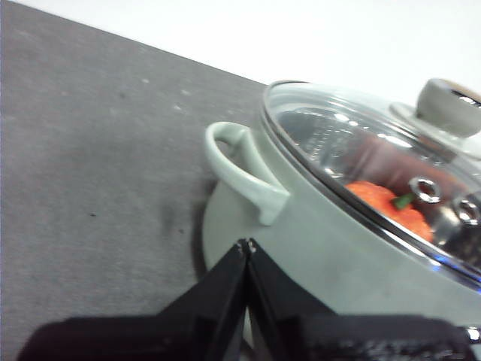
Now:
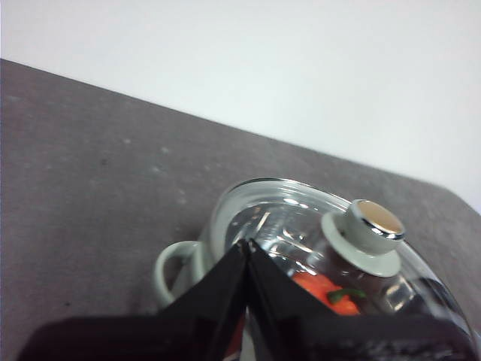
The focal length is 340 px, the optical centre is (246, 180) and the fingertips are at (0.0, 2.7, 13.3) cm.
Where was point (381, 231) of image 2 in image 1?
[474, 100]
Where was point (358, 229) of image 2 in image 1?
[442, 103]
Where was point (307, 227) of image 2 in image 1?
[358, 144]
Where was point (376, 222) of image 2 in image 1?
[465, 92]
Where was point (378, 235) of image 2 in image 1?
[469, 105]
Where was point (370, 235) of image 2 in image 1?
[459, 106]
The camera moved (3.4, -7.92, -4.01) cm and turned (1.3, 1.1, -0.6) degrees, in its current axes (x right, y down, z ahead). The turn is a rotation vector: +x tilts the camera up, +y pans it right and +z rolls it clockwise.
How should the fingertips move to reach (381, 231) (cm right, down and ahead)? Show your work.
In image 1: (474, 100)
Lens distortion: small
Corrected for the turn = (474, 100) rotated by (-1.3, -1.1, 0.6) degrees = (464, 111)
Disparity in y = 111 - 231 = -120 px
Pixels from centre = 111 - 180 = -69 px
Depth = (focal length * move down - pixels from centre * move ahead) / disparity = (340 * (-7.92) - (-69) * (-4.01)) / (-120) = (-2692.8 - 276.69) / (-120) = -2969.49 / (-120) = 24.7 cm
Right of the camera = (x - centre x) * depth / focal length = (381 - 246) * 24.7 / 340 = 9.8 cm
Down from the camera = (y - centre y) * depth / focal length = (231 - 180) * 24.7 / 340 = 3.7 cm
Offset = (right, down, depth) - fingertips = (9.8, 3.7, 24.7) - (0.0, 2.7, 13.3) = (9.8, 1.0, 11.4) cm
Between the fingers? no
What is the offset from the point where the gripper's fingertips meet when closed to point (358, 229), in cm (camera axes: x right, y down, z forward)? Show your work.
In image 1: (442, 103)
Lens distortion: small
Corrected for the turn = (442, 103) rotated by (-1.3, -1.1, 0.6) degrees = (433, 114)
Disparity in y = 114 - 229 = -115 px
Pixels from centre = 114 - 180 = -66 px
Depth = (focal length * move down - pixels from centre * move ahead) / disparity = (340 * (-7.92) - (-66) * (-4.01)) / (-115) = (-2692.8 - 264.66) / (-115) = -2957.46 / (-115) = 25.7 cm
Right of the camera = (x - centre x) * depth / focal length = (358 - 246) * 25.7 / 340 = 8.5 cm
Down from the camera = (y - centre y) * depth / focal length = (229 - 180) * 25.7 / 340 = 3.7 cm
Offset = (right, down, depth) - fingertips = (8.5, 3.7, 25.7) - (0.0, 2.7, 13.3) = (8.5, 1.0, 12.4) cm
Between the fingers? no
